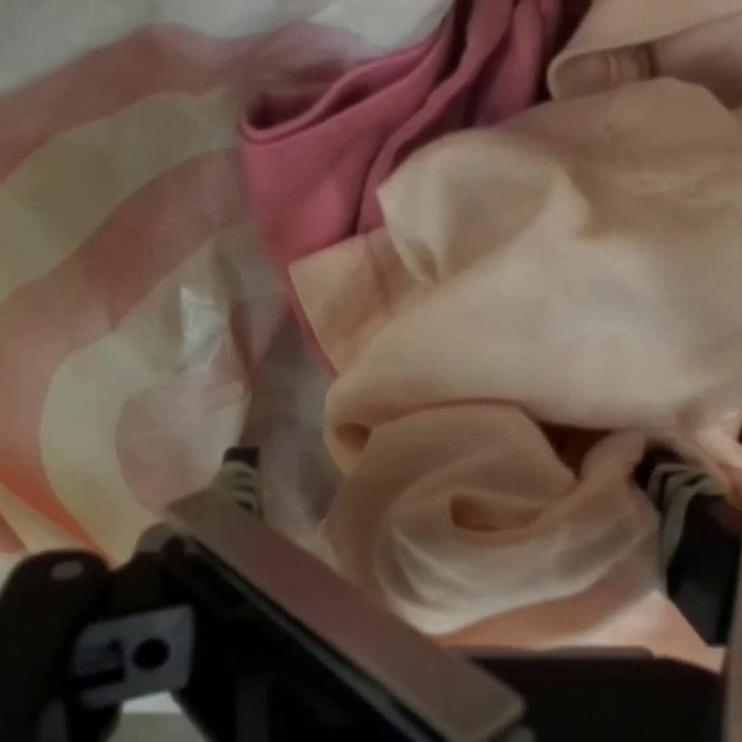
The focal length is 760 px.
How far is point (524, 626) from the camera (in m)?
0.150
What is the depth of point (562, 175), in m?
0.126
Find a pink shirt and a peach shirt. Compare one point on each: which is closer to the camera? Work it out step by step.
Pink shirt: at (353, 156), depth ≈ 16.2 cm
Peach shirt: at (571, 278), depth ≈ 12.9 cm
Compare the depths: 12.9 < 16.2
Closer: peach shirt
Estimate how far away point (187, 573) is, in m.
0.110
